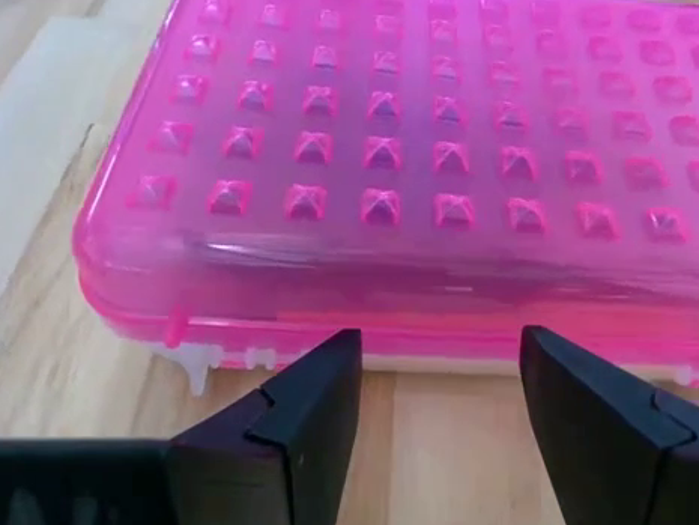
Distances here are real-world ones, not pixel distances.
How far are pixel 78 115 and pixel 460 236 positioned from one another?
0.607ft

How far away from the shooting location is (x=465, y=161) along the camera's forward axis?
0.117m

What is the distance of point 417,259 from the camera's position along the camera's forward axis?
104mm

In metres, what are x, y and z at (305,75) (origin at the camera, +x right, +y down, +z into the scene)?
(-0.011, -0.050, 0.132)

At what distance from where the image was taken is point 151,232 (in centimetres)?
10.7

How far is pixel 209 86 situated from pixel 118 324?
0.207 ft

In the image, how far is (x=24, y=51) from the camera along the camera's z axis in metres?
0.239

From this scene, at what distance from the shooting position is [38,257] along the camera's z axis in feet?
0.588

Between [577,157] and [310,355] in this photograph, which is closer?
[310,355]

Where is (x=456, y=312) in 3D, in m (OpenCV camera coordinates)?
(0.025, 0.011, 0.109)

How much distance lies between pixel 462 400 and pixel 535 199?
71 millimetres

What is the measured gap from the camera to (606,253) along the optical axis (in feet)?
0.339

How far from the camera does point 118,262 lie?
0.108 m

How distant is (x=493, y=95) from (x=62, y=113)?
0.182m

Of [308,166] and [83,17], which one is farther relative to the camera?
[83,17]

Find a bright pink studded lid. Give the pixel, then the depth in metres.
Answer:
(472, 157), 0.117 metres

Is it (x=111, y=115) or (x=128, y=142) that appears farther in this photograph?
(x=111, y=115)

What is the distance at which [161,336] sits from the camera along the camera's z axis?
12.0 centimetres
